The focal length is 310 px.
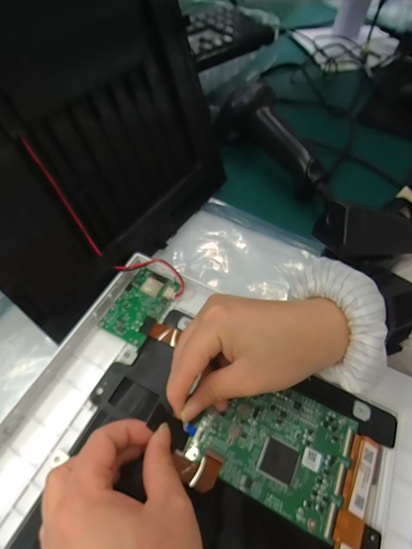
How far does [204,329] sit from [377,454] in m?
0.14

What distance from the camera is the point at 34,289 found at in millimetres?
208

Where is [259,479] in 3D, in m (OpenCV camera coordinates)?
(0.033, 0.124, 0.188)

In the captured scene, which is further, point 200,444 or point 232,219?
point 232,219

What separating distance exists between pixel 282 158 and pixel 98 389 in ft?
0.99

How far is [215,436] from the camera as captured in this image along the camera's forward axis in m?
0.20

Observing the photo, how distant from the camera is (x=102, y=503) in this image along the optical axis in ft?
0.45

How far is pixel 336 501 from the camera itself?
18.3 centimetres

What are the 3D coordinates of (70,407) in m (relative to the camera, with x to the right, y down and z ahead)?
(-0.092, 0.091, 0.212)

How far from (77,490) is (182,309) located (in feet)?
0.47

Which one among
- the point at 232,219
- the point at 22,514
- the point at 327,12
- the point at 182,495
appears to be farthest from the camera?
the point at 327,12

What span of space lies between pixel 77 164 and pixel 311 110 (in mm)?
343

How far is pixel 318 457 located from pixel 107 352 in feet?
0.52

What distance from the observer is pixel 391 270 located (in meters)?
0.21

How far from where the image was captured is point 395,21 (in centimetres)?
55.8

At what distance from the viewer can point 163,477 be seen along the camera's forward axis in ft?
0.52

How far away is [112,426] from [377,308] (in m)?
0.16

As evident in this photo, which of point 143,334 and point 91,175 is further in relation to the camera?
point 91,175

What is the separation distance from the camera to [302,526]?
0.18m

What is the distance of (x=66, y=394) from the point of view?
0.22 metres

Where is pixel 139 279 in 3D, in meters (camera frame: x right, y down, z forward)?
(-0.057, 0.004, 0.270)

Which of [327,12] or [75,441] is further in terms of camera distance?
[327,12]

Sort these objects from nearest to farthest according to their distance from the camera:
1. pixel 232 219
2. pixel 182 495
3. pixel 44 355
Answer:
pixel 182 495
pixel 44 355
pixel 232 219
